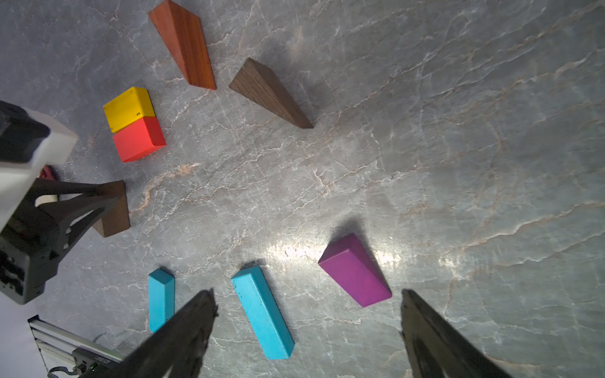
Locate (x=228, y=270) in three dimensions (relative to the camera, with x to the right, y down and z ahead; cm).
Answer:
(-8.3, 9.0, 23.8)

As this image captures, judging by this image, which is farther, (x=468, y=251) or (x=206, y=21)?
(x=206, y=21)

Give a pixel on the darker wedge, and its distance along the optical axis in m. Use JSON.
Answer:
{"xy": [271, 95], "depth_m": 0.148}

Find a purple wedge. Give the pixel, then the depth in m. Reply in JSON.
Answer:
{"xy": [355, 271], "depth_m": 0.163}

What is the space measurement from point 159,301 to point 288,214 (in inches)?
8.58

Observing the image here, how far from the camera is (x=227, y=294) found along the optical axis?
246 millimetres

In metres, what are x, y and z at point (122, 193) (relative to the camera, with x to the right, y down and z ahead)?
(-0.231, 0.010, 0.271)

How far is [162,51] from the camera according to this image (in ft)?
0.693

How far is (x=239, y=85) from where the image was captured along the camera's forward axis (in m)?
0.156

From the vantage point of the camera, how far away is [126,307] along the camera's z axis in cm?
33.0

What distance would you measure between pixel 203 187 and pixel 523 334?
0.952ft

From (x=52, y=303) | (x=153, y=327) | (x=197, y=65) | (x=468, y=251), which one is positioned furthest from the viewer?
(x=52, y=303)

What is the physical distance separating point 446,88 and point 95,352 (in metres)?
0.659

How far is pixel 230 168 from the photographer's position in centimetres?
20.9

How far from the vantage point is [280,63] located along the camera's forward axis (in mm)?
173

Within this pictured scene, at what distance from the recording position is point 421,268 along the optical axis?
0.542 feet

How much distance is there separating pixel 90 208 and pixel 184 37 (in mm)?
187

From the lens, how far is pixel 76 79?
10.45 inches

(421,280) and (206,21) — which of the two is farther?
(206,21)
